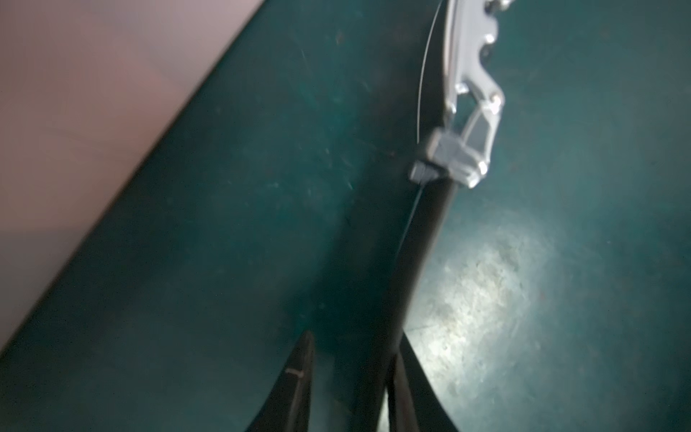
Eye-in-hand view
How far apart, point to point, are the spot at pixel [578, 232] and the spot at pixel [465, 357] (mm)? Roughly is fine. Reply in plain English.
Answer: Straight-line distance, the spot at pixel [578, 232] to the spot at pixel [465, 357]: 72mm.
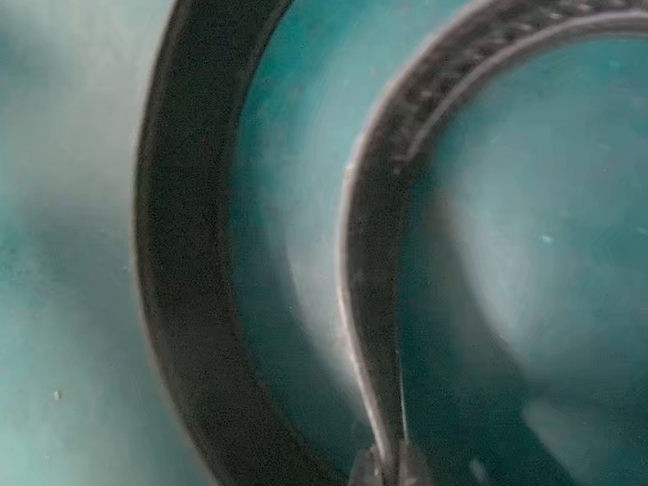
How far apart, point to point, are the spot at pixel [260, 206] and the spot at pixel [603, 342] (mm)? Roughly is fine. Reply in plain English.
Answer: Straight-line distance, the spot at pixel [260, 206] to the spot at pixel [603, 342]: 107mm.
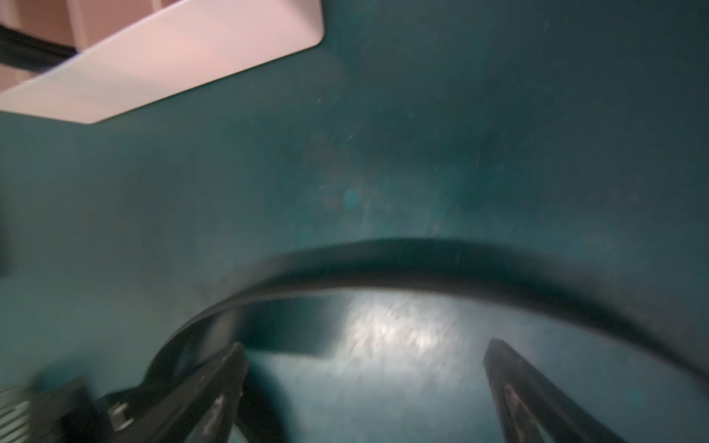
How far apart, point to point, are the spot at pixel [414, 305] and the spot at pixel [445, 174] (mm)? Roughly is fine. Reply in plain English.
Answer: Straight-line distance, the spot at pixel [414, 305] to the spot at pixel [445, 174]: 91mm.
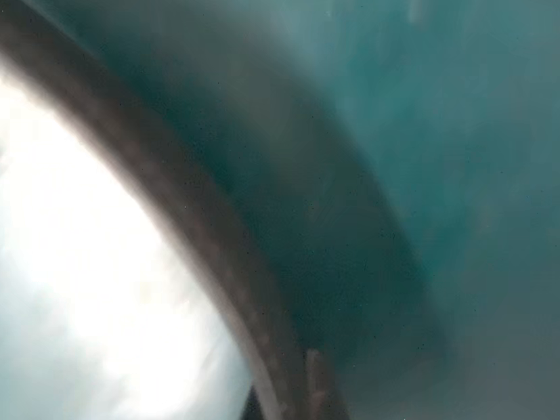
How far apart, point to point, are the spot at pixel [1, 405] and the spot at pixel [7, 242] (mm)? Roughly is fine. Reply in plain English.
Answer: Straight-line distance, the spot at pixel [1, 405] to the spot at pixel [7, 242]: 34mm.
